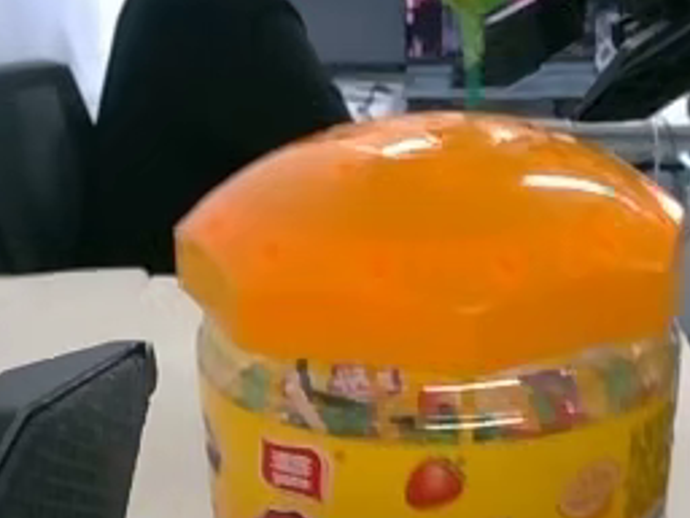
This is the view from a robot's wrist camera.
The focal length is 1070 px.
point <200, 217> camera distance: 29.0 centimetres
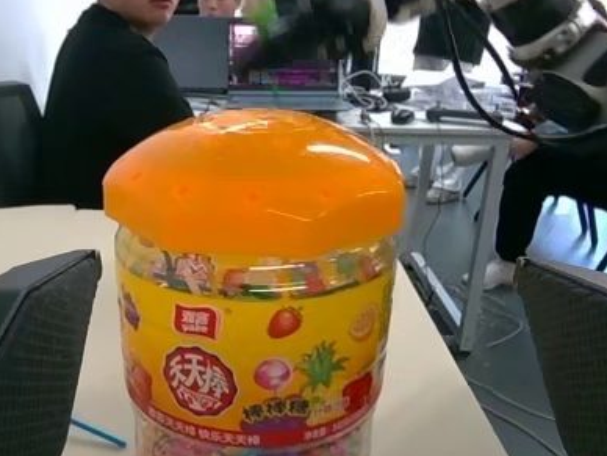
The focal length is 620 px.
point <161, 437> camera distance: 28.1 centimetres
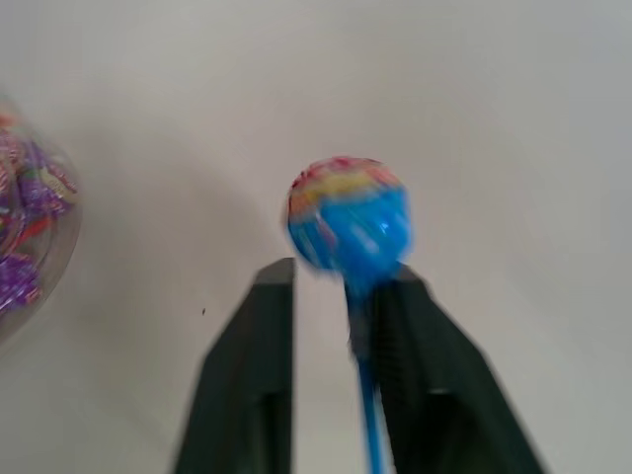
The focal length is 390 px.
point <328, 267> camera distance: 8.2 centimetres
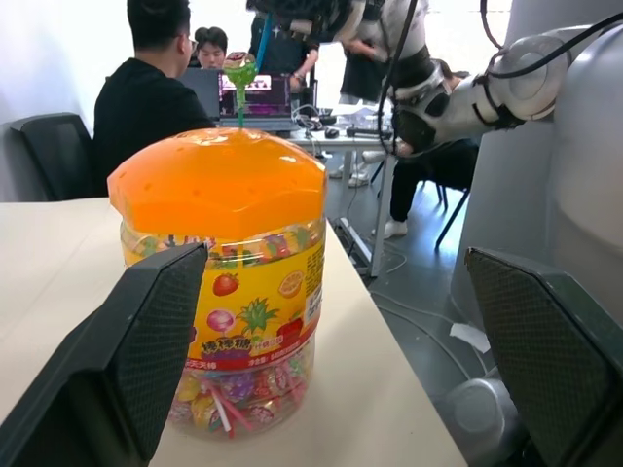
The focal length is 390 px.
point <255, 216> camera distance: 20.2 centimetres
